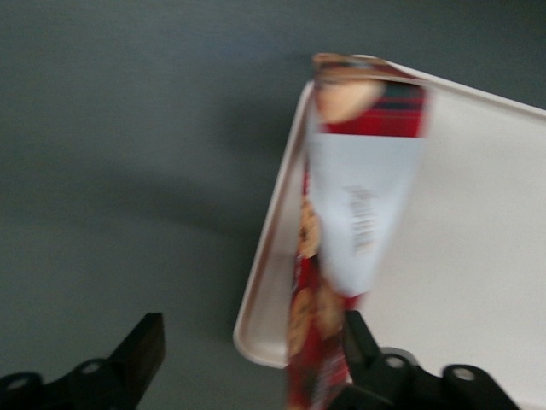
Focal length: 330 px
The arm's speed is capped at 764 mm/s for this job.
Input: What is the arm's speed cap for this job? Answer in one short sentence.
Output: The arm's speed is capped at 764 mm/s.
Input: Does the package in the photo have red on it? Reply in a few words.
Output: Yes, it has red areas.
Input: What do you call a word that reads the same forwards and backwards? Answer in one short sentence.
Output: Such a word is called a palindrome.
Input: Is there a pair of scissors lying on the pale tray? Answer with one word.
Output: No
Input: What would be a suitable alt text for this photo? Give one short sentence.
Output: A blurry packet with cookie pictures by a pale tray, with black gripper fingers below.
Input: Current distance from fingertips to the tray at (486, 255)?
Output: 20.1cm
